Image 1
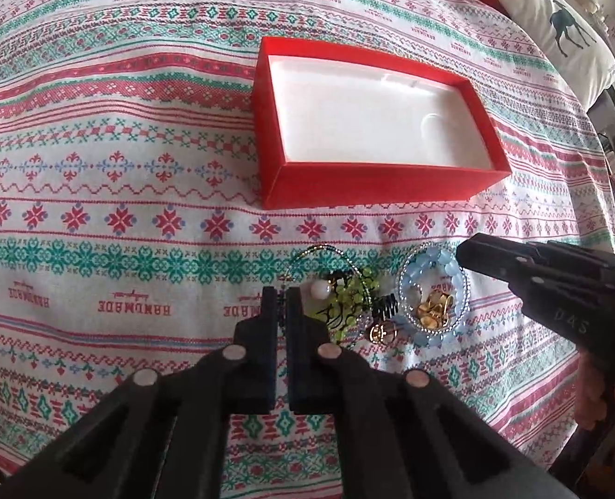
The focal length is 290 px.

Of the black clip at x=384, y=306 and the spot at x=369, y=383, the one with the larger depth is the black clip at x=384, y=306.
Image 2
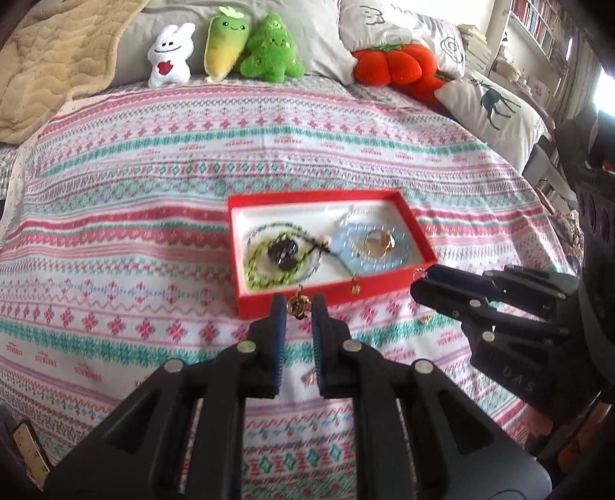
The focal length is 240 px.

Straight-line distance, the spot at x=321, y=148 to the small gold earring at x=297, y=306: 0.279 metres.
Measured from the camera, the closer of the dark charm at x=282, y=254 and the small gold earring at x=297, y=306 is the small gold earring.
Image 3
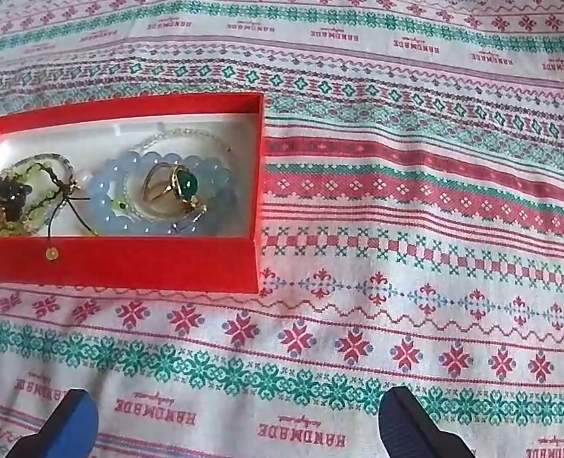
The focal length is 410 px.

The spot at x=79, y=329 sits 0.196 metres from the camera.
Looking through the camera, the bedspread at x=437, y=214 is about 0.234 metres away.
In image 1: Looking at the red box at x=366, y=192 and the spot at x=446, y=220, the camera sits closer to the red box at x=366, y=192.
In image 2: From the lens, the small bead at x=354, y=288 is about 0.167 metres away.
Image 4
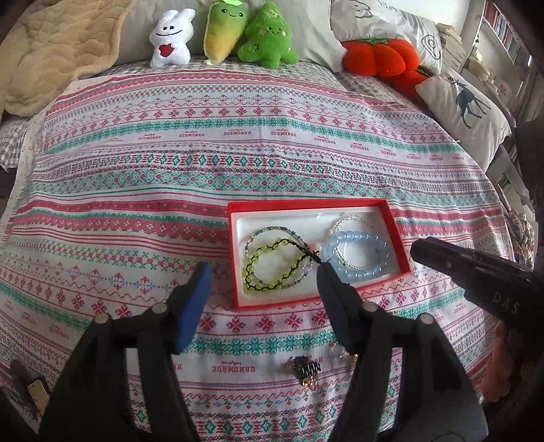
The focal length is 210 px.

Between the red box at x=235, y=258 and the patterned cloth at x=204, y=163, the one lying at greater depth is the patterned cloth.
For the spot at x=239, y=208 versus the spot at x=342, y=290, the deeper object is the spot at x=239, y=208.
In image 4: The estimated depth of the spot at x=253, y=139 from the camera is 0.293 metres.
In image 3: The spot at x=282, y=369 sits 0.190 metres from the camera.
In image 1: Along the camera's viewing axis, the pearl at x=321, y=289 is 0.165 metres out.
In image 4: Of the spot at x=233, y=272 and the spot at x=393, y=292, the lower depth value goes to the spot at x=233, y=272.
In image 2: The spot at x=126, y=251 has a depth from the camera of 0.184 metres.
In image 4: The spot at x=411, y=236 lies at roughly 0.253 metres from the camera.
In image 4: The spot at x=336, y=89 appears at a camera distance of 0.381 metres.
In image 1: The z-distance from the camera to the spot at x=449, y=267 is 0.197 metres.
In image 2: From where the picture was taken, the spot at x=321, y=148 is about 0.337 metres away.
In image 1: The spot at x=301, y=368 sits 0.078 metres from the camera.
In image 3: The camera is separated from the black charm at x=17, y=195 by 0.193 metres.
